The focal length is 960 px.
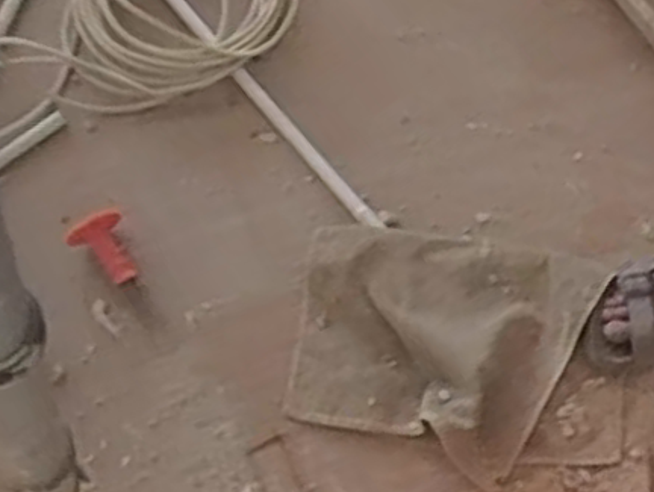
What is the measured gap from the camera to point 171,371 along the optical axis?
1.240 metres

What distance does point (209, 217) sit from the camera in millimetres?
1303

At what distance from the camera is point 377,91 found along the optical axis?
134.6 centimetres

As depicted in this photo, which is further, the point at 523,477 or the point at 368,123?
the point at 368,123

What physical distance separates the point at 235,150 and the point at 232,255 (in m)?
0.150

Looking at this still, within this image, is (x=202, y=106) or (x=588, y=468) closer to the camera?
(x=588, y=468)

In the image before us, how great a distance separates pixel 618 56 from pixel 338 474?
710mm

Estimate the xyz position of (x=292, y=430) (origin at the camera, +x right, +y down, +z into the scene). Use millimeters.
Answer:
(-41, 227, 1194)

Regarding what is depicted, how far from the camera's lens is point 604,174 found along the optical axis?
4.217ft

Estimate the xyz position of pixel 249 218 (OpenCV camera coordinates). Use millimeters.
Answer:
(-103, -36, 1294)

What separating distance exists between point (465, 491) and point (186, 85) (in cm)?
67.1

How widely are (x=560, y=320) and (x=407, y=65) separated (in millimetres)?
433

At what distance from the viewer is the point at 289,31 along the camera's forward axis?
1362mm

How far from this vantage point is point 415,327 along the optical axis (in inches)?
47.41

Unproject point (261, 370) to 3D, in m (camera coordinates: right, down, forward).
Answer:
(-0.083, 0.157, 1.236)

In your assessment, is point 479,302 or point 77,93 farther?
point 77,93

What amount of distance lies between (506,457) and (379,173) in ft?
1.371

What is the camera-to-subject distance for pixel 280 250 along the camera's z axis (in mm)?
1279

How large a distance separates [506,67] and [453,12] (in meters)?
0.120

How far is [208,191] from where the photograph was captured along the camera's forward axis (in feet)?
4.304

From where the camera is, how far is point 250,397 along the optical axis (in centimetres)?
122.4
